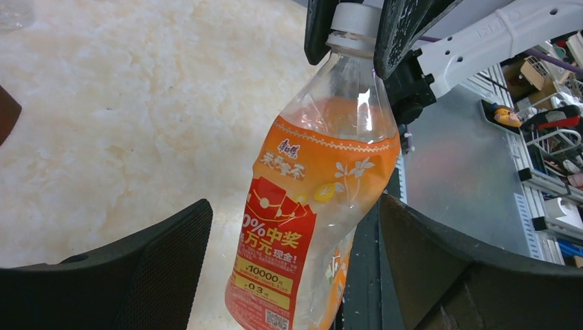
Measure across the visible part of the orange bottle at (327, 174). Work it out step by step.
Physical size ≈ 5.8 cm
Opposite edges: (262, 149), (379, 195)
Size in the image = √((379 - 262)² + (195 - 149)²) = 126 px
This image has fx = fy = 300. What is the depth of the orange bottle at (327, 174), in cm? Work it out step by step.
Depth = focal length × physical size / size in the image = 300 × 5.8 / 126 = 13.8 cm
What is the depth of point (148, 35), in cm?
42.4
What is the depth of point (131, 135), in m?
0.358
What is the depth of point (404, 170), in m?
0.552
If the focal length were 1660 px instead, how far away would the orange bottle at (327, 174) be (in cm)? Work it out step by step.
Depth = focal length × physical size / size in the image = 1660 × 5.8 / 126 = 76.4 cm
